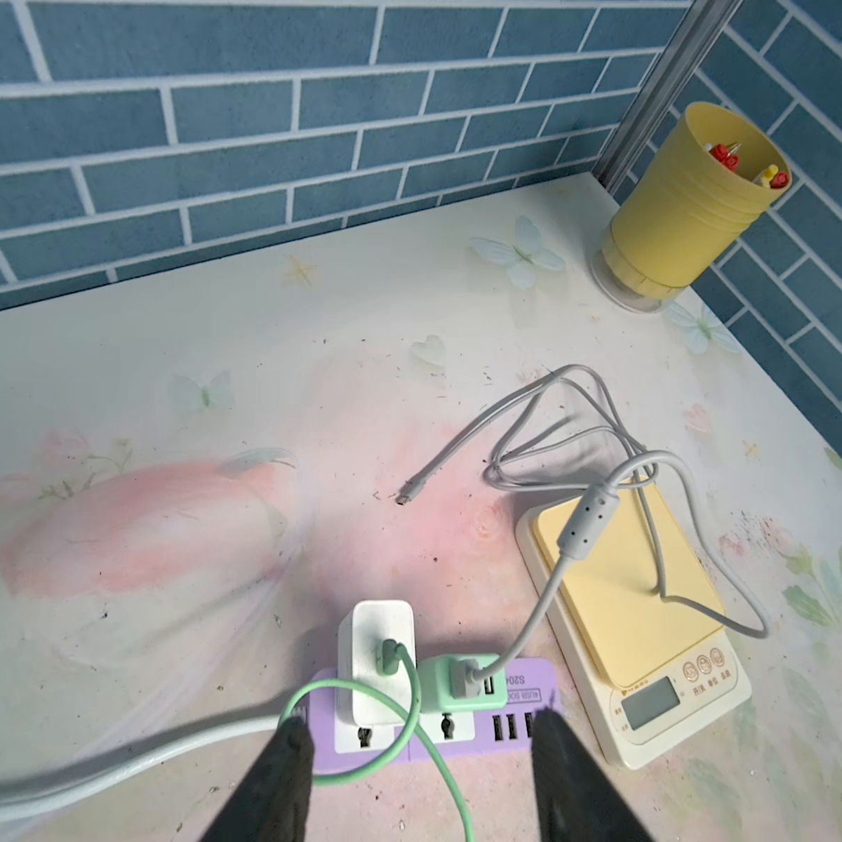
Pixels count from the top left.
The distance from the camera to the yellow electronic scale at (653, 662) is 32.9 centimeters.
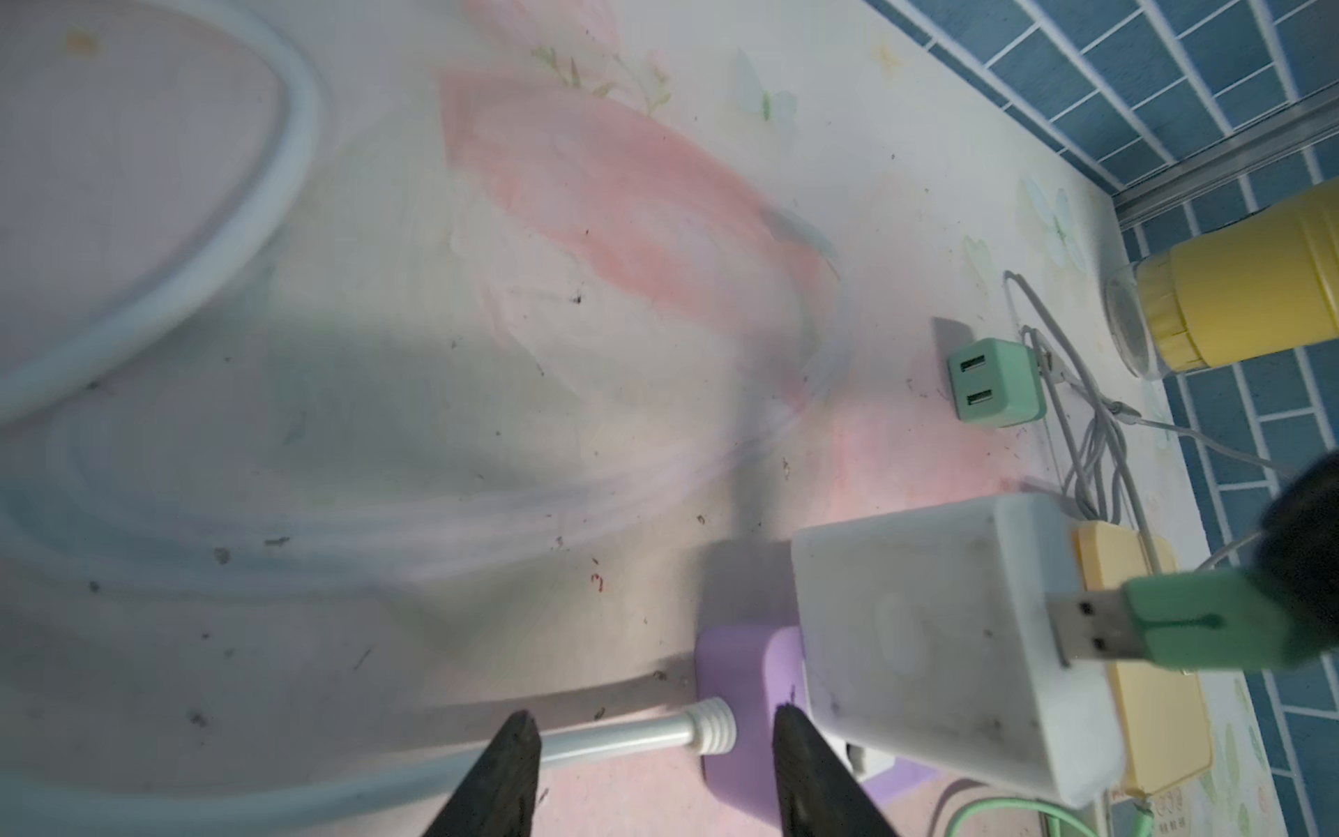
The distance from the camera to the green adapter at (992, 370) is 24.8 centimeters.
